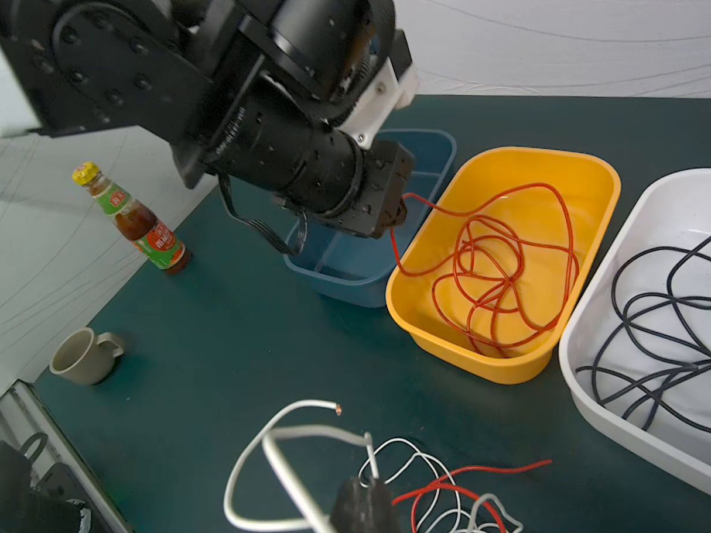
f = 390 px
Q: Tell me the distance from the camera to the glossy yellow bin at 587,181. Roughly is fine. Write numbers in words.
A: forty-three centimetres
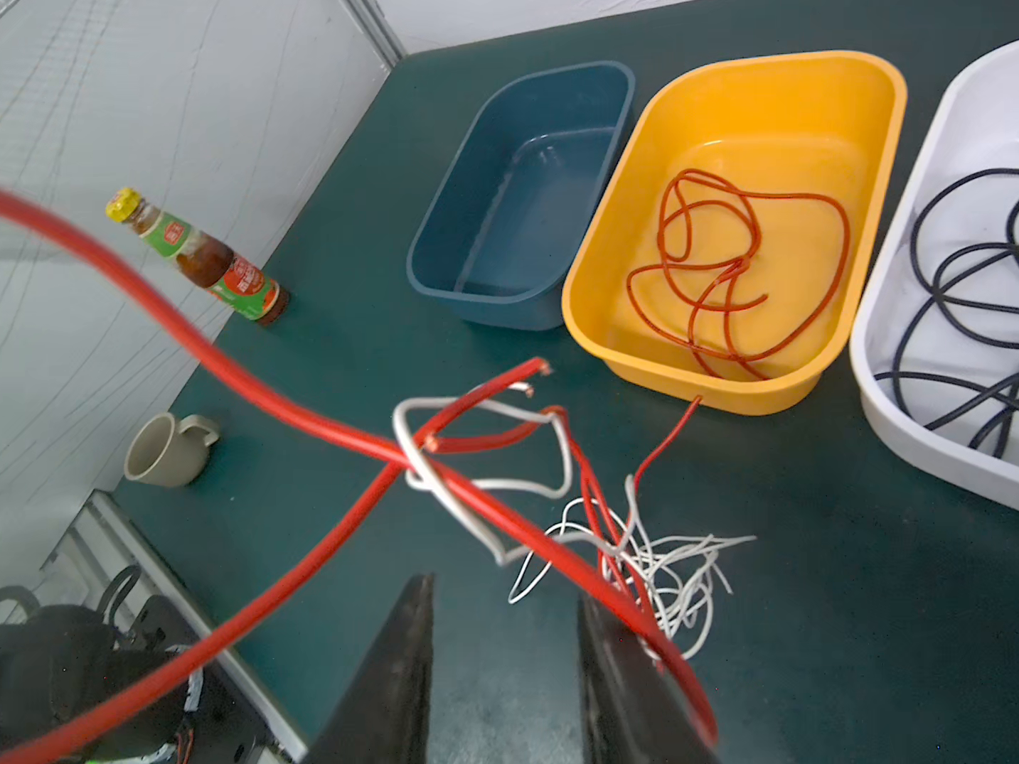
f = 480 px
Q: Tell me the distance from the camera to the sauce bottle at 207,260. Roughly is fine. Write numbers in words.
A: fifty-one centimetres
